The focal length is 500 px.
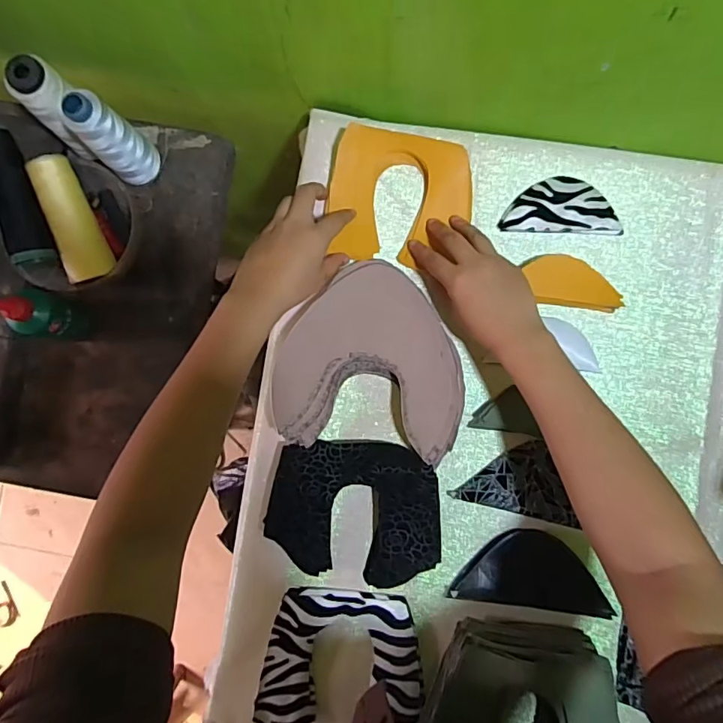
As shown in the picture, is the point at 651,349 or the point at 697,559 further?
the point at 651,349

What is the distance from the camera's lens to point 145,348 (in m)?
0.516

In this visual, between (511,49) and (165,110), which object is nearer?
(511,49)

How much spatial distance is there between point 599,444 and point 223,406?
0.914ft

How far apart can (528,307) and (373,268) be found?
0.482 ft

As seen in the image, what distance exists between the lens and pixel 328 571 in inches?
19.33

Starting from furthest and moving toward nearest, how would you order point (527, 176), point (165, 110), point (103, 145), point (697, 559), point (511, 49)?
point (165, 110)
point (527, 176)
point (103, 145)
point (511, 49)
point (697, 559)

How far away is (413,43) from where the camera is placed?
0.402 meters

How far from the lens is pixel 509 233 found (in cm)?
49.9

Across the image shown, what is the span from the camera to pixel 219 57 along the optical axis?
0.466m

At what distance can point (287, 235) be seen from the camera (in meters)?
0.422

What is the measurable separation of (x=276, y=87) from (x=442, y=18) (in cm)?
19.4

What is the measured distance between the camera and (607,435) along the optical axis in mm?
368

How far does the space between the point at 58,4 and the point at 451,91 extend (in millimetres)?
349

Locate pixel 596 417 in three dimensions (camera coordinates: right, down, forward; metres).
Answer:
(0.175, 0.042, 0.376)

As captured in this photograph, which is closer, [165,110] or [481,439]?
[481,439]

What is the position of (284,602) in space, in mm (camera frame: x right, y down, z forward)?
(-74, 231, 483)

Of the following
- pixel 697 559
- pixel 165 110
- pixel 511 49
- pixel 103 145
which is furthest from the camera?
pixel 165 110

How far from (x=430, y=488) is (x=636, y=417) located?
211 millimetres

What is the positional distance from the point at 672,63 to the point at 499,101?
133 mm

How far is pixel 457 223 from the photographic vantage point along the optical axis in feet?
1.622

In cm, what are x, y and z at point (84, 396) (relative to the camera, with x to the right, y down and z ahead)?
(-28.4, 3.6, 51.6)

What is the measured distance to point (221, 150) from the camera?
0.529m
